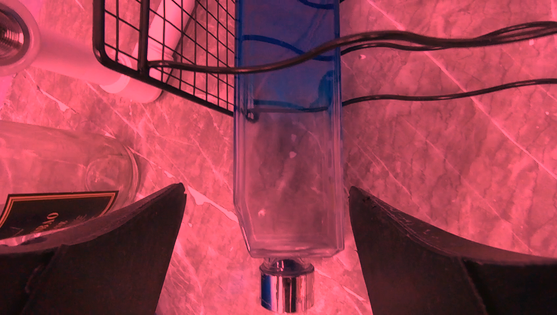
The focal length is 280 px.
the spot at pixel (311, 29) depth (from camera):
161 mm.
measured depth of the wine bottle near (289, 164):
153 mm.
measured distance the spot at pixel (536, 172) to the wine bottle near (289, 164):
164 mm.
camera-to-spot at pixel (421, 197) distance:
201 mm.
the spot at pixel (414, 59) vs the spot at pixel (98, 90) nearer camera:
The spot at pixel (414, 59).
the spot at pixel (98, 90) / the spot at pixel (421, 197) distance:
319 mm.
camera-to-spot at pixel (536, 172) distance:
182 mm.
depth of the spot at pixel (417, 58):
205 mm.
